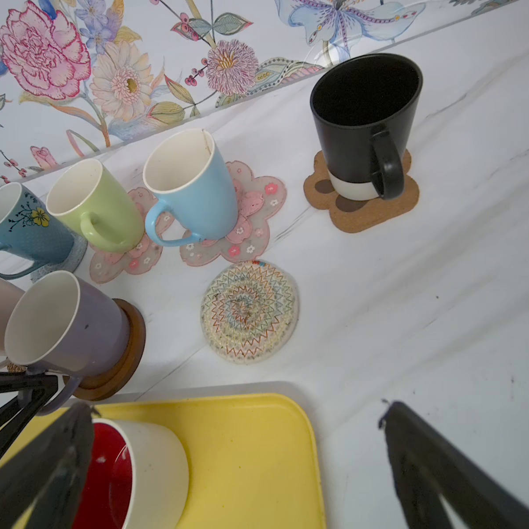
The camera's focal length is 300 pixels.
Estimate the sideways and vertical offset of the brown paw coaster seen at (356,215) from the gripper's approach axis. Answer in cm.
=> Aligning the claw with the brown paw coaster seen at (356,215) in the gripper frame takes 13.2 centimetres right and 2.4 centimetres down.
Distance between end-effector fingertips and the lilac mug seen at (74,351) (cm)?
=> From the fingertips, the distance to the lilac mug seen at (74,351) comes to 23.6 centimetres.
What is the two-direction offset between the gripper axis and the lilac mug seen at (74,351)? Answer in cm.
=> Aligning the claw with the lilac mug seen at (74,351) in the gripper frame takes 14.6 centimetres left and 11.5 centimetres down.
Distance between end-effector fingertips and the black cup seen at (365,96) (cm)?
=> From the fingertips, the distance to the black cup seen at (365,96) comes to 30.3 centimetres.
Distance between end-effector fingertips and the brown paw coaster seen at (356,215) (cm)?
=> From the fingertips, the distance to the brown paw coaster seen at (356,215) comes to 26.8 centimetres.
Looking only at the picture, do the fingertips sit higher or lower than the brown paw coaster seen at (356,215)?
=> The fingertips are lower in the picture.
